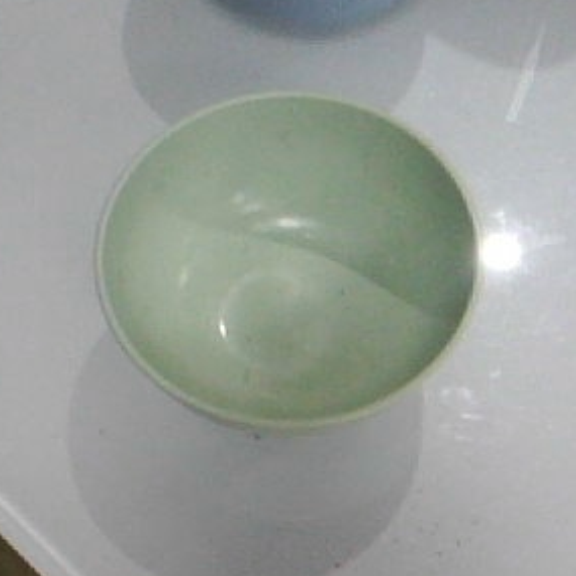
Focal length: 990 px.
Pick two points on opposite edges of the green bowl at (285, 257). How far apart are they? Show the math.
Real size ≈ 13.1 cm
Opposite edges: (98, 262), (475, 262)
Size in the image = 475 − 98 = 377 px
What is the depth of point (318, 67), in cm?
44.9
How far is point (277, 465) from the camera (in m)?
0.380
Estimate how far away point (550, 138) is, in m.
0.435
